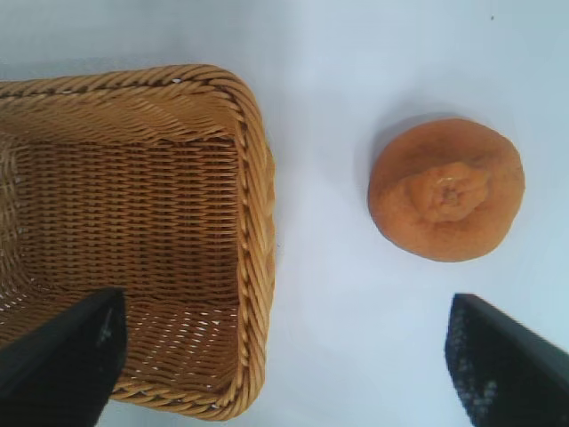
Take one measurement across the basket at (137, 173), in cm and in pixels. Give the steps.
True size ~ 18.6 cm
Opposite edges: (137, 71), (137, 403)
Size in pixels = 403 - 71 = 332 px
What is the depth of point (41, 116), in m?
0.307
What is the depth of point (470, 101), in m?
0.282
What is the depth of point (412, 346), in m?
0.300
